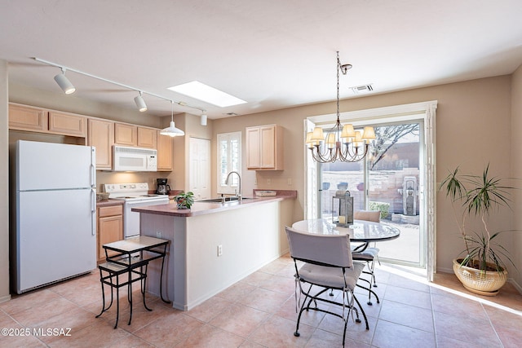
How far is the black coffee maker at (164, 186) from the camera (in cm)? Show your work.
Edges: (162, 178), (162, 194)
Actual size ≈ 32.7 cm
Apparent size = 194 − 178 = 16 px
Focal length ≈ 270 px
Distance from the camera = focal length × actual size ÷ apparent size = 270 × 32.7 ÷ 16 = 551.8 cm
